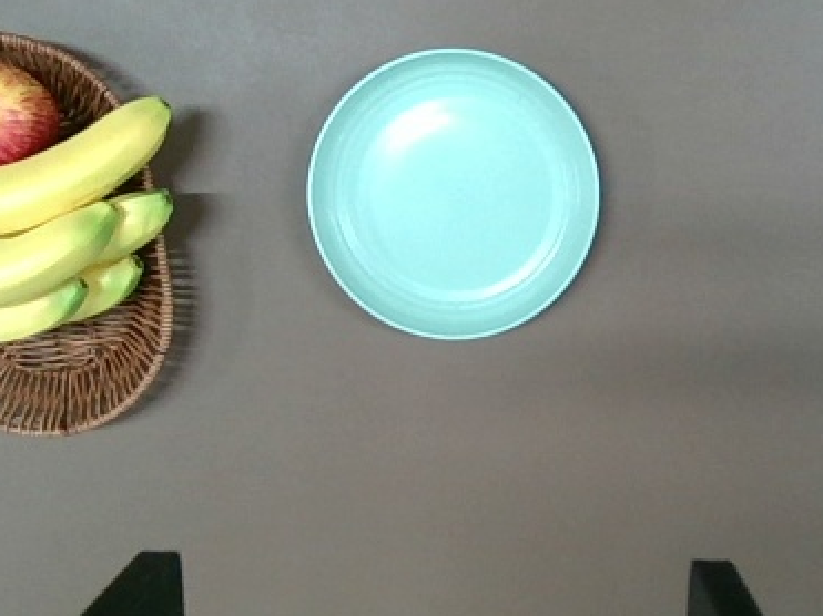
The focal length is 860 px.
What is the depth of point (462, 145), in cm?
59.7
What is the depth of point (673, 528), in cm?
65.7
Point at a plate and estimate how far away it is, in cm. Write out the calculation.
Position in the image: (455, 193)
Edges: (307, 194), (602, 194)
Size in the image = 602 − 307 = 295 px
Actual size ≈ 20.1 cm
Depth = focal length × actual size ÷ size in the image = 860 × 20.1 ÷ 295 = 58.6 cm
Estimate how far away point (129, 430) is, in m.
0.644
